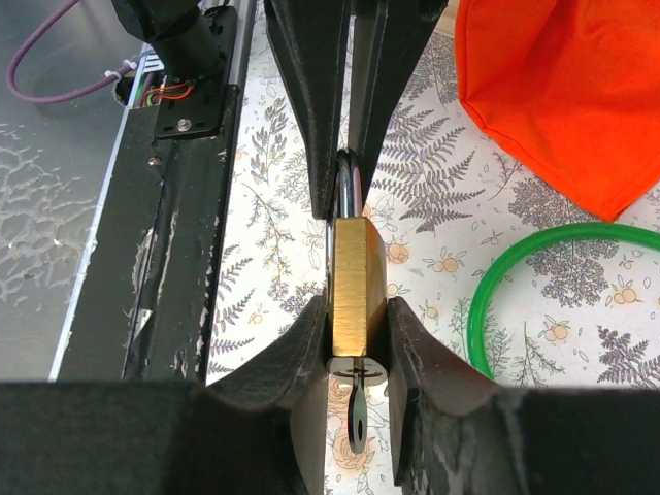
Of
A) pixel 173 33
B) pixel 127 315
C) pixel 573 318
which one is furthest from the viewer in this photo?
pixel 173 33

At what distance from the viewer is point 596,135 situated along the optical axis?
1.224 feet

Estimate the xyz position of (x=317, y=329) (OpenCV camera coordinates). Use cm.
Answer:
(-0.3, 2.1, 11.3)

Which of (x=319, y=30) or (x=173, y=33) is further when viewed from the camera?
(x=173, y=33)

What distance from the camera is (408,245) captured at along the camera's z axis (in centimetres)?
36.9

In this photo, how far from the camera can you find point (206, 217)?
42.2 centimetres

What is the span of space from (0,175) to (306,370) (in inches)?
21.56

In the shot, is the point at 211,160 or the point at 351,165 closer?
the point at 351,165

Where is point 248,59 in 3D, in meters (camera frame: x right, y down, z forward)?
(-0.093, -0.216, 0.520)

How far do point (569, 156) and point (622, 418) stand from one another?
15.55 inches

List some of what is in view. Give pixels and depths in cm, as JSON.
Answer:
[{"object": "orange cloth", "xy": [601, 93], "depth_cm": 37.1}, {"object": "dark key", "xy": [358, 415], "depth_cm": 13.4}, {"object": "brass padlock", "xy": [358, 289], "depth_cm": 11.6}]

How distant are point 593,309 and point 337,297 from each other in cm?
27.8

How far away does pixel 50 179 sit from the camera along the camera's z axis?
48.3 cm

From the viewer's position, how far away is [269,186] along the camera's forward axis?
0.426 metres

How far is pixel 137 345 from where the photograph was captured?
37.4 cm

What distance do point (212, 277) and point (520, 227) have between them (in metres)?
0.263

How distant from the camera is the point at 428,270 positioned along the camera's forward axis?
1.165 feet

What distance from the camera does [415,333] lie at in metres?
0.108
